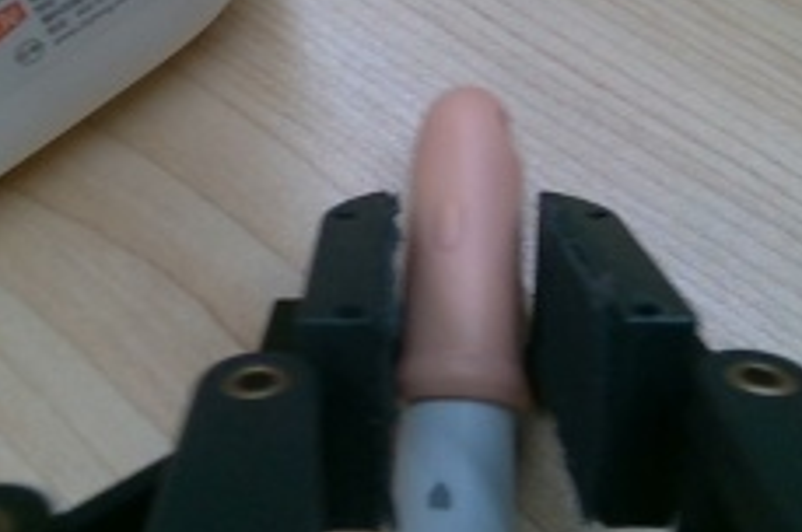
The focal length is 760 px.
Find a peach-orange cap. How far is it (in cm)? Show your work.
Location: (460, 327)
Opposite edges: (408, 248), (516, 248)
Apparent size = 516 − 408 = 108 px
True size ≈ 1.3 cm
Depth = focal length × true size / apparent size = 760 × 1.3 / 108 = 9.1 cm
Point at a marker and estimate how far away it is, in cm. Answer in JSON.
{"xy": [460, 383], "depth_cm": 8.2}
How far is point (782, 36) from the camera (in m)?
0.134
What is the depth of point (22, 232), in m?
0.117
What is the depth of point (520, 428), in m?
0.087
